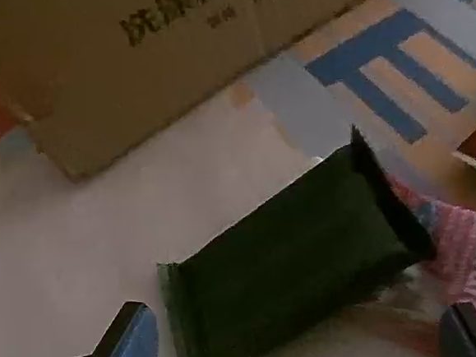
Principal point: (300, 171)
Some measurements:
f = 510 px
**Question:** in camera coordinates (x right, y down, z forward), what is the position of the dark green packet? use inches.
**Answer:** (0.5, 0.6, 6.0)

